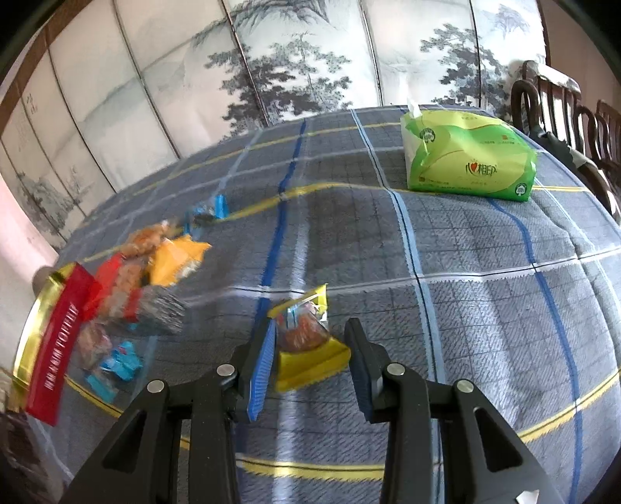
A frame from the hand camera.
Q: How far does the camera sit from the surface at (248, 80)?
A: About 70.7 cm from the camera.
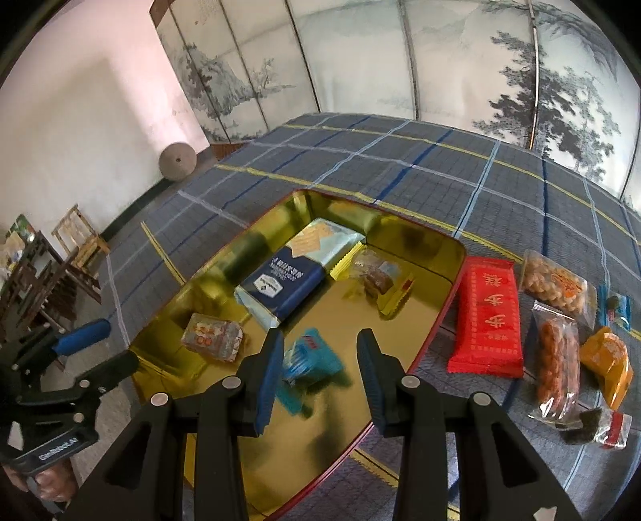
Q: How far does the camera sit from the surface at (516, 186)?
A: About 25.9 cm from the camera.
